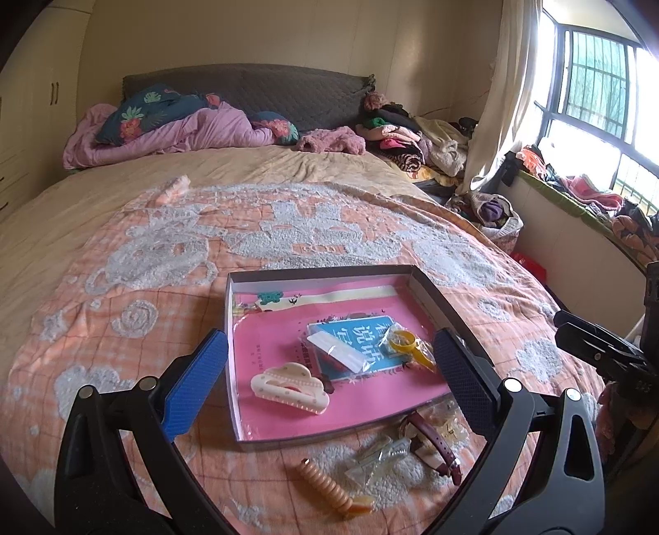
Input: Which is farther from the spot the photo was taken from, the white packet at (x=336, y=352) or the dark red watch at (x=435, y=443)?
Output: white packet
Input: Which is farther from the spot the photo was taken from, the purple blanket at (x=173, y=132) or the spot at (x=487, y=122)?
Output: spot at (x=487, y=122)
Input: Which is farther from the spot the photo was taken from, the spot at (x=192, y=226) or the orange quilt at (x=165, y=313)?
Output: spot at (x=192, y=226)
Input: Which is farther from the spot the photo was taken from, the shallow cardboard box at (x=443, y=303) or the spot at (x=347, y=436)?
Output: shallow cardboard box at (x=443, y=303)
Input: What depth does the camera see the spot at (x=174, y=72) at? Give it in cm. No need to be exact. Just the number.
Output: 131
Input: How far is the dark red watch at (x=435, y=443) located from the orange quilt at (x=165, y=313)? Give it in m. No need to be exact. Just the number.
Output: 0.35
